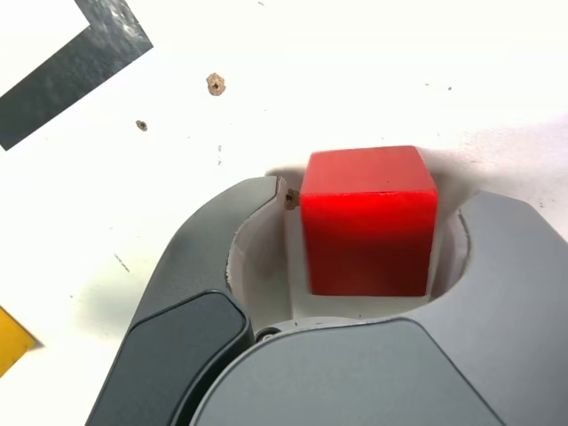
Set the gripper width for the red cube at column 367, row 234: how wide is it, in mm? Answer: 39 millimeters
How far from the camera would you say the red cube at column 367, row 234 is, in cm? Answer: 10.5 centimeters
